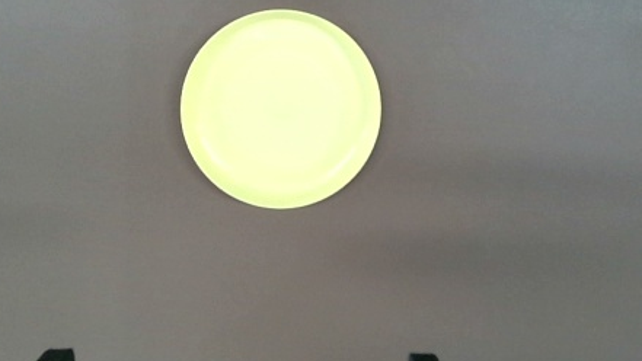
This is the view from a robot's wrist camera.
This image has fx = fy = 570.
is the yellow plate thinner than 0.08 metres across nope
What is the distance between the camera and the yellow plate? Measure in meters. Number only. 0.531
